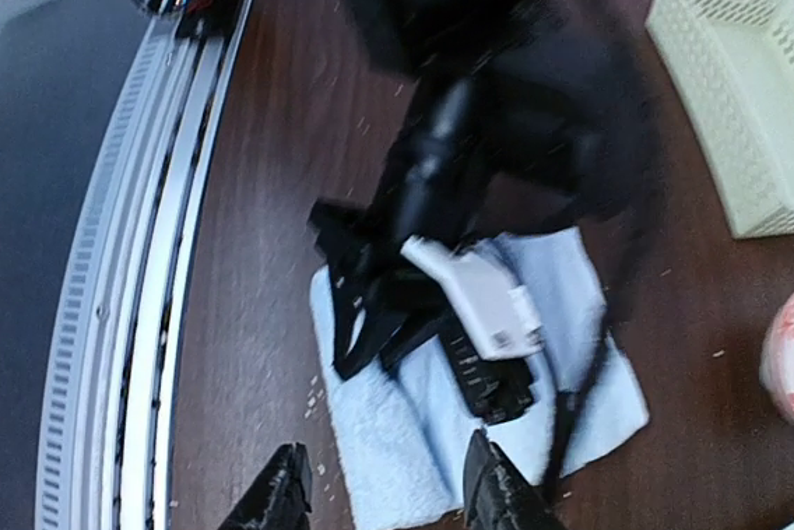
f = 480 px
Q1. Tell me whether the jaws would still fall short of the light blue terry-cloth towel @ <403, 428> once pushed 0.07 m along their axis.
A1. Yes

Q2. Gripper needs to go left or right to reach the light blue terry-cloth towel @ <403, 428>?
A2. From what I can see, right.

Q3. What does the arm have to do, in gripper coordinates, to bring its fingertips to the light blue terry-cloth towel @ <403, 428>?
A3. Shift 0.012 m to the right, 0.146 m down and 0.135 m forward.

